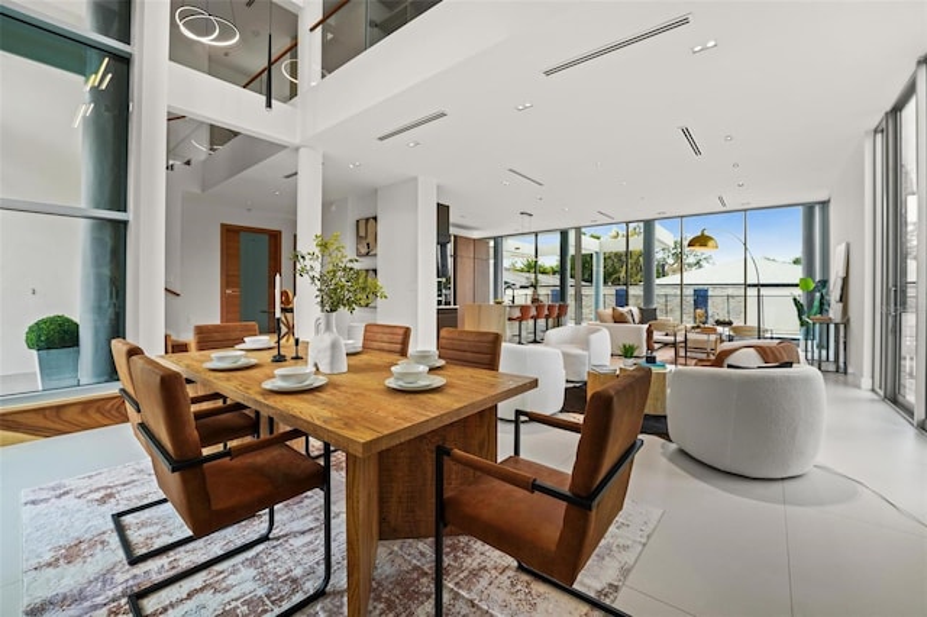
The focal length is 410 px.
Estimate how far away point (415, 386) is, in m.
1.691
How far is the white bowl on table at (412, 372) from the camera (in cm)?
174.3
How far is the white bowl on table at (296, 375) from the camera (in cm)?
167.0
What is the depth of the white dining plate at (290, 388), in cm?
165.1
